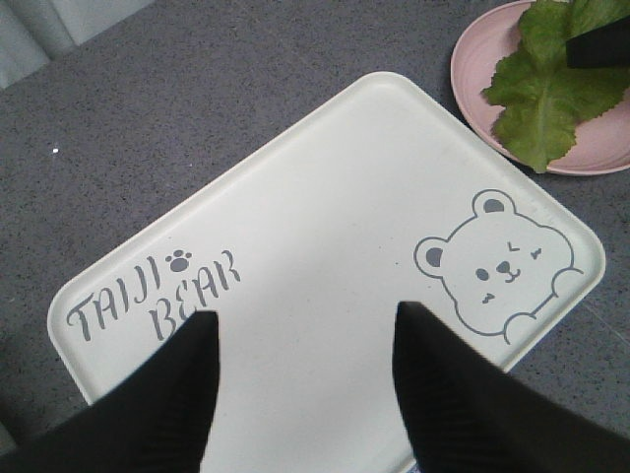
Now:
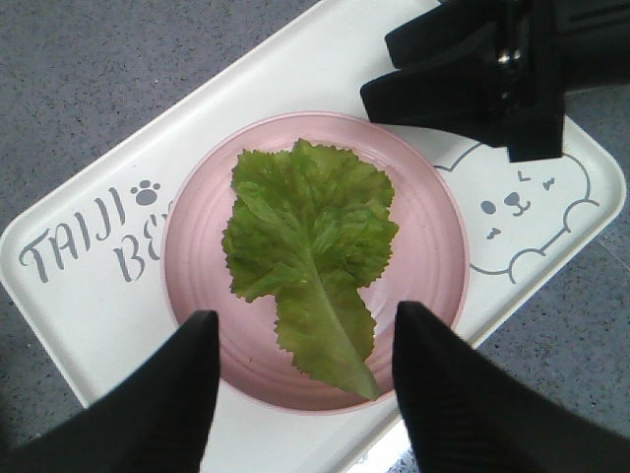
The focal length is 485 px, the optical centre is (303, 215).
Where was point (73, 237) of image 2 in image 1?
[114, 300]
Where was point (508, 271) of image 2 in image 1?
[503, 333]
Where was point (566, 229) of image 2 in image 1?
[554, 294]
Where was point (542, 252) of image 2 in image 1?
[533, 316]
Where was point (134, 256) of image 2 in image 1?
[166, 317]
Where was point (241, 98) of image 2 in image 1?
[263, 179]
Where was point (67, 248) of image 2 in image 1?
[108, 310]
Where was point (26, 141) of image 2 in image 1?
[77, 216]
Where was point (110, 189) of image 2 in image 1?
[148, 258]
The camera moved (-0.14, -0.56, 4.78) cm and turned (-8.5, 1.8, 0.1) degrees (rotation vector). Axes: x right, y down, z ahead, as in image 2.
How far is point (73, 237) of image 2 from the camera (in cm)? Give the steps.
Match in image 1: (114, 300)
Lens distortion: small
Without the rotation = (114, 300) rotated by (8.5, -1.8, -0.1) degrees = (99, 228)
Parallax in x = 99 - 73 = 26 px
Pixels from centre = 99 - 303 = -204 px
Depth = (focal length · move right - pixels from centre · move ahead) / parallax = (485 · (-0.14) - (-204) · 4.78) / 26 = (-67.9 - (-975.12)) / 26 = 907.22 / 26 = 34.9 cm
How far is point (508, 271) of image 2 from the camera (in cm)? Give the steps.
Match in image 1: (503, 333)
Lens distortion: small
Without the rotation = (503, 333) rotated by (8.5, -1.8, -0.1) degrees = (481, 258)
Parallax in x = 481 - 508 = -27 px
Pixels from centre = 481 - 303 = 178 px
Depth = (focal length · move right - pixels from centre · move ahead) / parallax = (485 · (-0.14) - 178 · 4.78) / (-27) = (-67.9 - 850.84) / (-27) = -918.74 / (-27) = 34.0 cm
